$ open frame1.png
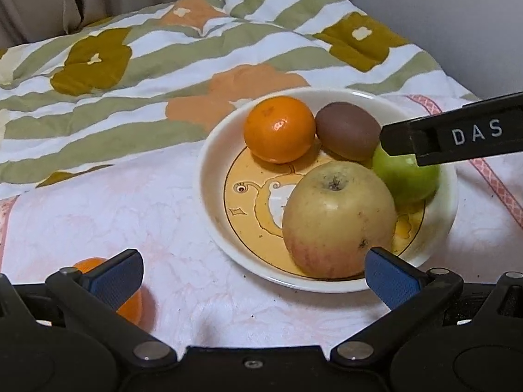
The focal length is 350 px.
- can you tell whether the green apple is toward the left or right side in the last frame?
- Right.
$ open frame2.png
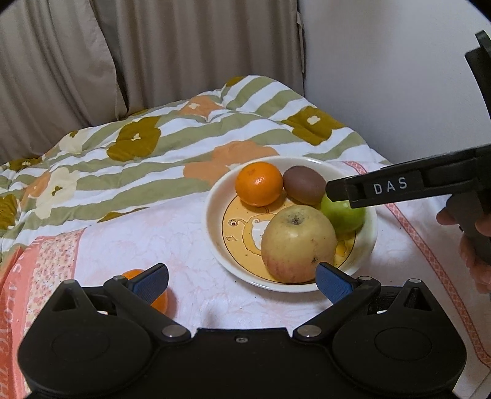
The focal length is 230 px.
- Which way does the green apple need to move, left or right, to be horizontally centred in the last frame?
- Left.
